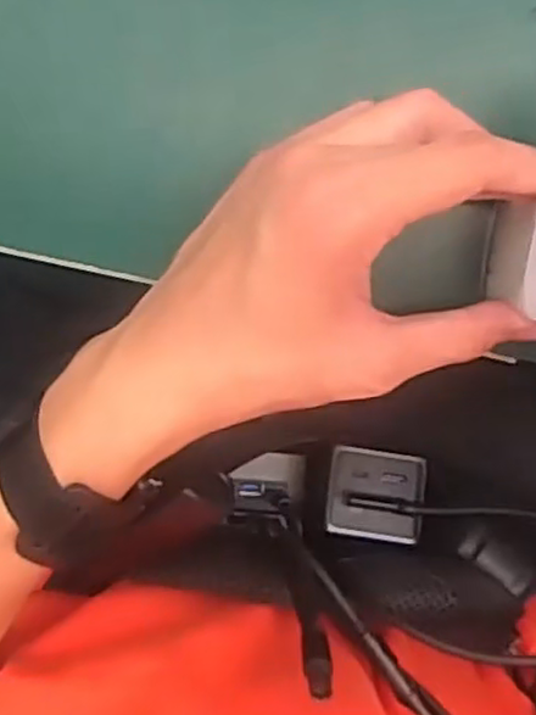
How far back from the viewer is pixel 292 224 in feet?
0.813

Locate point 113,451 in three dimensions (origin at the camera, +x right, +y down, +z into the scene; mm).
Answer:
(-52, 31, 279)

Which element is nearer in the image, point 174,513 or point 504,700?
point 174,513

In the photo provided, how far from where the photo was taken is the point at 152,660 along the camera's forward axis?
1.127ft

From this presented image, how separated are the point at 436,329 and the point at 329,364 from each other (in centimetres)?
4.2

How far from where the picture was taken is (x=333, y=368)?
0.896 feet

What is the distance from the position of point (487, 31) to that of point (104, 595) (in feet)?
0.961

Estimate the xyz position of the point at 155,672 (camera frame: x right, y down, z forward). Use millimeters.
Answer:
(-45, 125, 336)

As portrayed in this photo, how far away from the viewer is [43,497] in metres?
0.286

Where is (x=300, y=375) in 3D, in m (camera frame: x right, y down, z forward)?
(0.010, 0.006, 0.274)

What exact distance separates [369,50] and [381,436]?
221mm

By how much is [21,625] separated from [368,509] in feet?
0.573

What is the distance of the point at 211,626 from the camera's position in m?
0.375

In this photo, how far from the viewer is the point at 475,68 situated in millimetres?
310

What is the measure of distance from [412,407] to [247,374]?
21.1 centimetres

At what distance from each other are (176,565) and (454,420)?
0.566 ft

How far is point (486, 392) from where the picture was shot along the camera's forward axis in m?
0.472

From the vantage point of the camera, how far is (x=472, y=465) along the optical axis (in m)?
0.475

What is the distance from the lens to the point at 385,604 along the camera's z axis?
1.312ft
